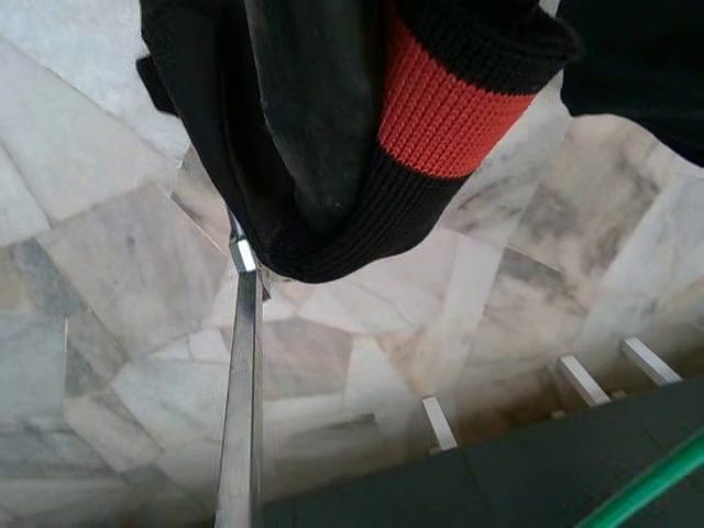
How far does pixel <590, 327> lie from the point of view of this shot?
1133 mm
Give the depth of pixel <551, 270> relative to the camera.
1002 mm
Quick check: how far is pixel <337, 398> from pixel <460, 332>?
340 mm
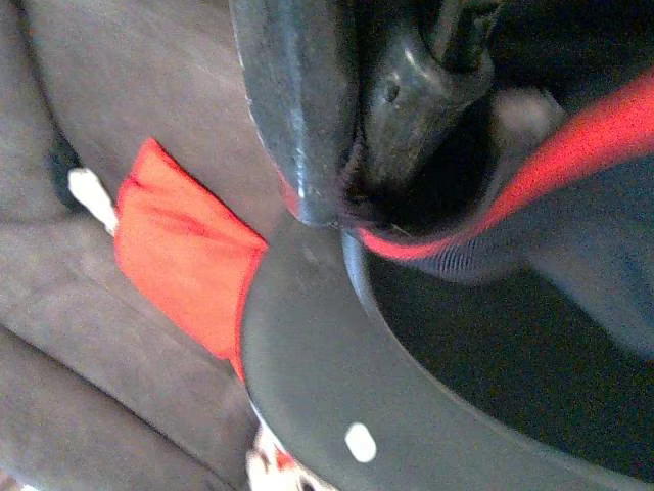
How far does pixel <259, 199> lie from the point of view of this shot?
602 mm
Give the depth of pixel <128, 189> relative to the camera.
645 mm
Quick check: how far is pixel <128, 189> from pixel <372, 363>?
507 mm
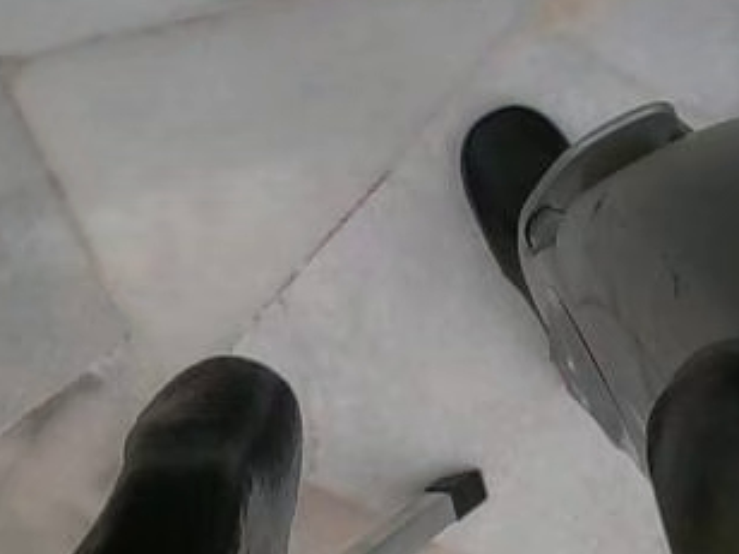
How far does pixel <334, 92> lie from the point of view of this shot?
581 mm
Give the depth of pixel <562, 113> relative to the camera.
573 mm
Quick check: how far is pixel <514, 332> from pixel <269, 267>?
155 mm
